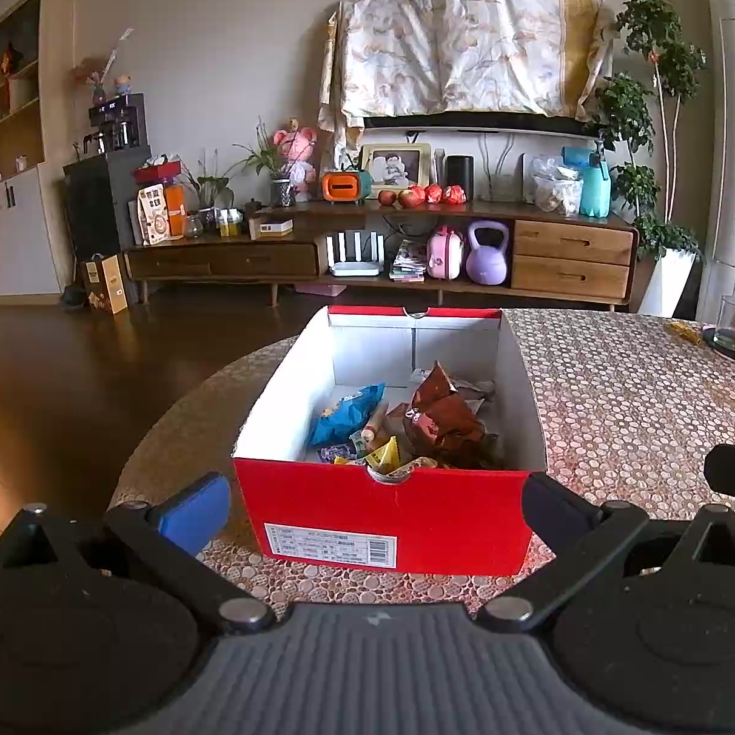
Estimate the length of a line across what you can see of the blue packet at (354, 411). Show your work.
Actual span ≈ 8.9 cm
Edge pixels: (309, 442), (382, 393)
Apparent span = √((382 - 309)² + (442 - 393)²) = 88 px
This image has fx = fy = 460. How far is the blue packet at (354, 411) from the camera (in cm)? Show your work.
Depth = focal length · actual span / apparent span = 460 · 8.9 / 88 = 46.5 cm
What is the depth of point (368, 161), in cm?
198.1
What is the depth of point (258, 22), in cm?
172.1
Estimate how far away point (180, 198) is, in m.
2.191
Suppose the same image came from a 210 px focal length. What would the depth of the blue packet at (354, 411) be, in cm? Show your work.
Depth = focal length · actual span / apparent span = 210 · 8.9 / 88 = 21.2 cm
